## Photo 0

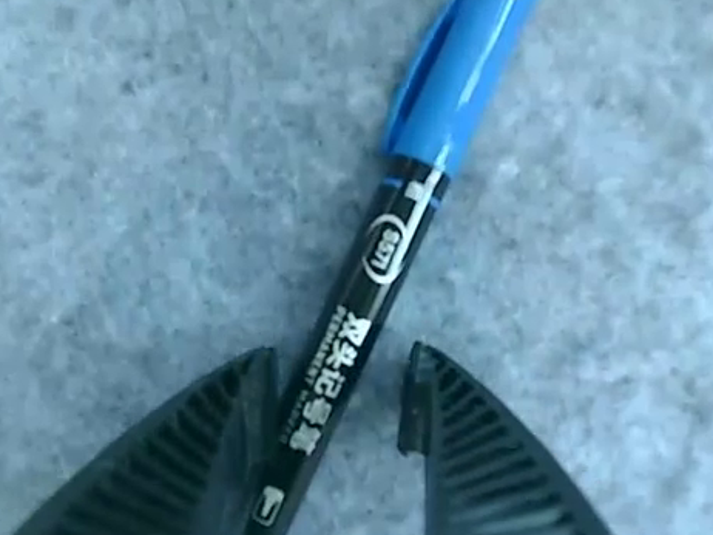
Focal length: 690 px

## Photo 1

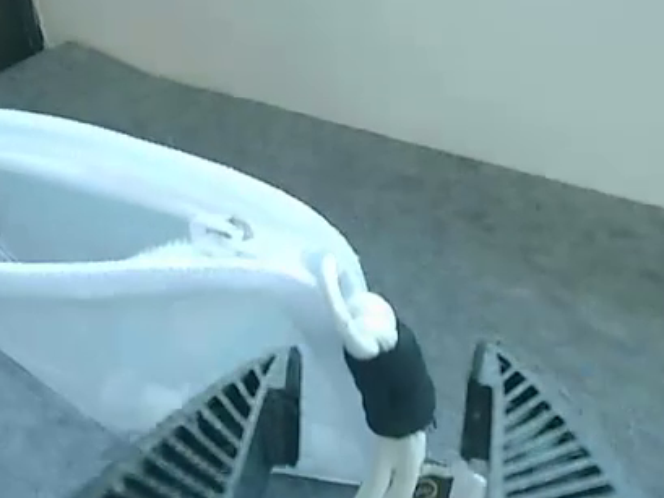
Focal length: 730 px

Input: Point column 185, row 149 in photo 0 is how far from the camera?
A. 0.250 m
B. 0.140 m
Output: B
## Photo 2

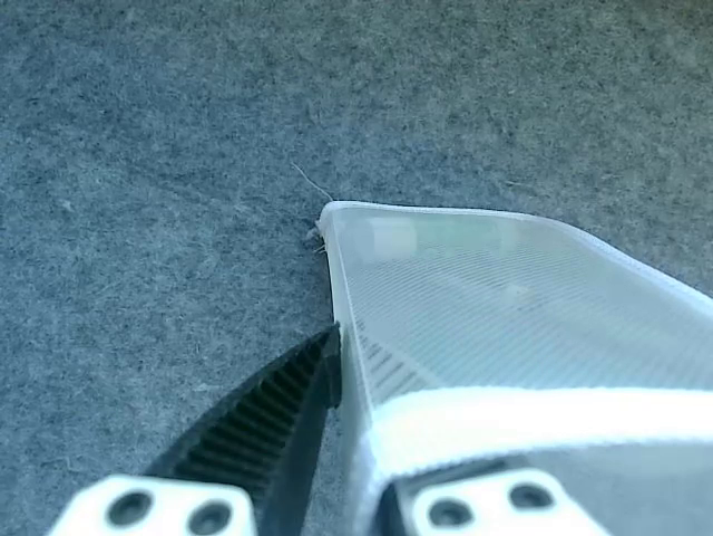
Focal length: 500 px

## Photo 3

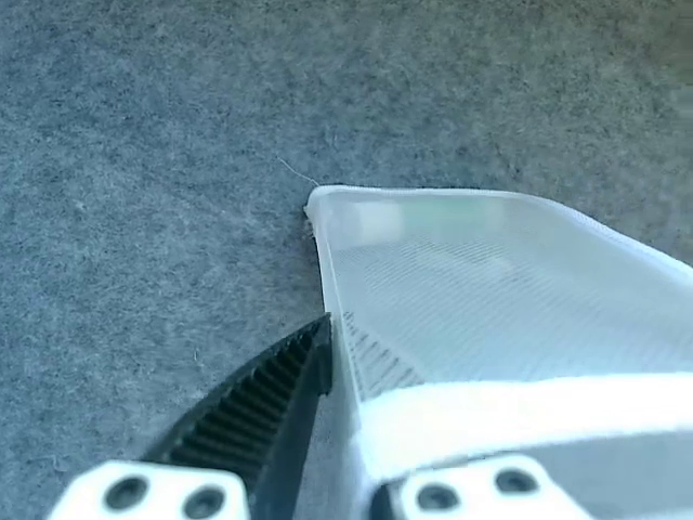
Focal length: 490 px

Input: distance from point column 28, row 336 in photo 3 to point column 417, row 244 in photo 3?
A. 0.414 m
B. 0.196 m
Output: B
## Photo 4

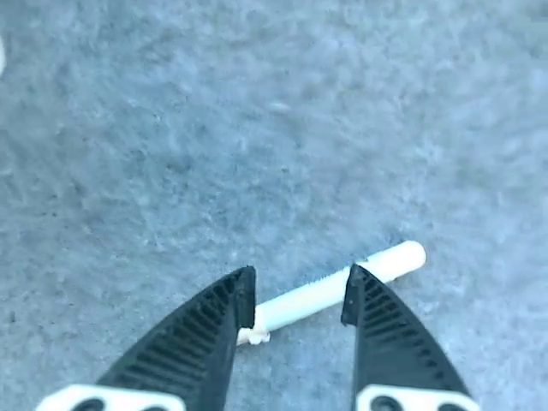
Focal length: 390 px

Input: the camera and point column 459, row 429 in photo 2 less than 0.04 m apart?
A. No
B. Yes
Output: A
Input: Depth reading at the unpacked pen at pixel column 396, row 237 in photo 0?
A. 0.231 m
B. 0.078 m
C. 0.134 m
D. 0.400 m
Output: C
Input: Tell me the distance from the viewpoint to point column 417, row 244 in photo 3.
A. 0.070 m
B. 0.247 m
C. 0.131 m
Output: B
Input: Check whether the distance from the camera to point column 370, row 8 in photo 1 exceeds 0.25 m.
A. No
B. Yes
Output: B
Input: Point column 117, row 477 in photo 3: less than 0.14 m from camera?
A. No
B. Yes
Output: B
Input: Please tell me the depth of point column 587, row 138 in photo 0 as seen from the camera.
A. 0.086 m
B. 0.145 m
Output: B
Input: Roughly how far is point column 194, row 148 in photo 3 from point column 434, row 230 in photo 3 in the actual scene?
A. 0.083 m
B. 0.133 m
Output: B
